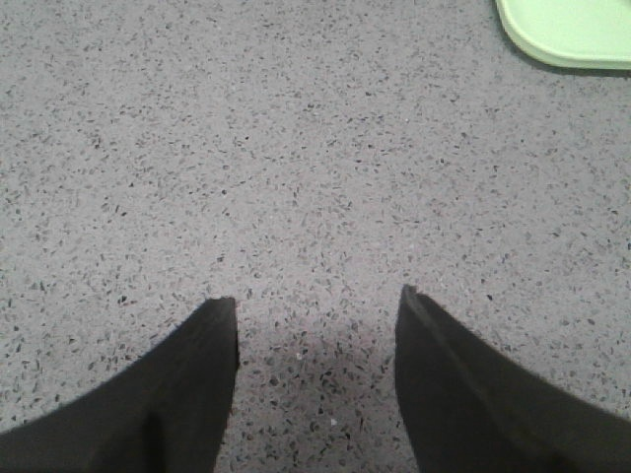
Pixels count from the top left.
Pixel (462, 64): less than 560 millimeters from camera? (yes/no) yes
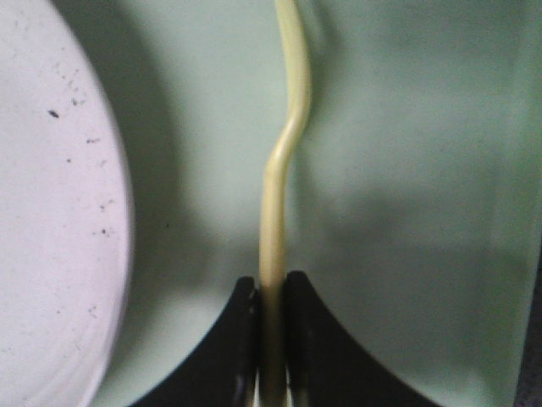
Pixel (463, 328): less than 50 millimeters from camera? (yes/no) no
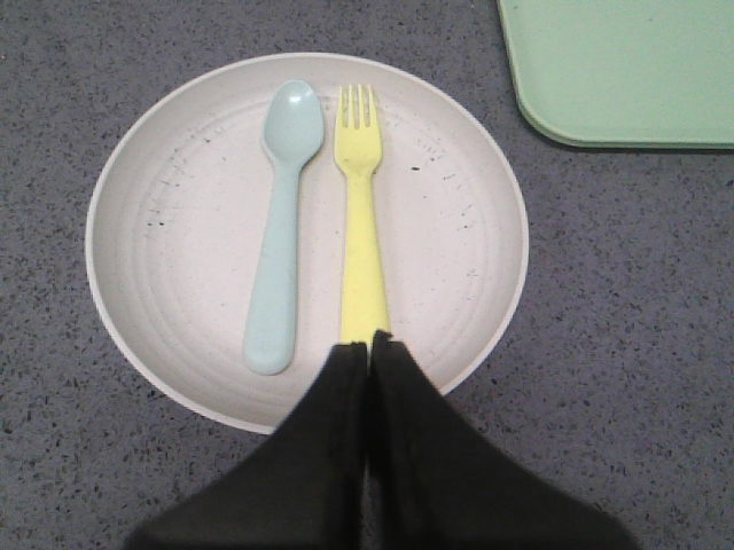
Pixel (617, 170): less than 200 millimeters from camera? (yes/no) no
